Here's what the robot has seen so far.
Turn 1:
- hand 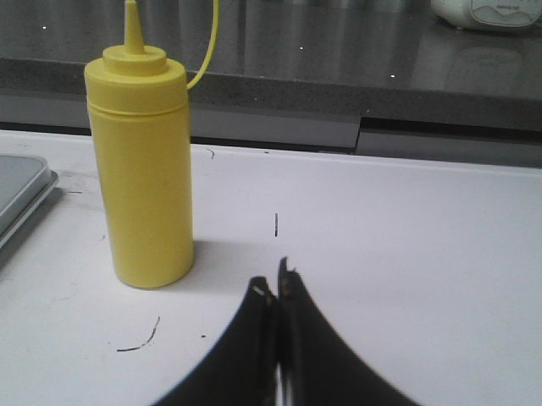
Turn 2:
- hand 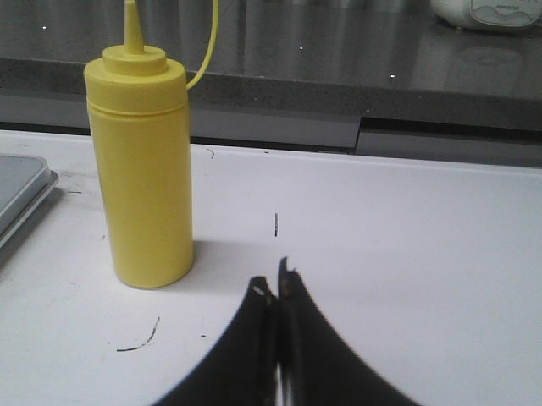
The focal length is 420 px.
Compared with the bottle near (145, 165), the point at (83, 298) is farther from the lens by 4.5 centimetres.
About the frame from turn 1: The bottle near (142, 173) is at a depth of 26.7 centimetres.
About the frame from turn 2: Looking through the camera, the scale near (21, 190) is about 35.9 centimetres away.
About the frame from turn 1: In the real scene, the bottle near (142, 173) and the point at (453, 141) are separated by 42.5 centimetres, point to point.
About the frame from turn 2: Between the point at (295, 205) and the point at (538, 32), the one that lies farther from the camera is the point at (538, 32).
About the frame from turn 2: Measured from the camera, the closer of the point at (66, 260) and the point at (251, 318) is the point at (251, 318).
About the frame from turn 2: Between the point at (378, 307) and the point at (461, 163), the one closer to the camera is the point at (378, 307).
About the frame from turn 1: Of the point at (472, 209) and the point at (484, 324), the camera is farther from the point at (472, 209).
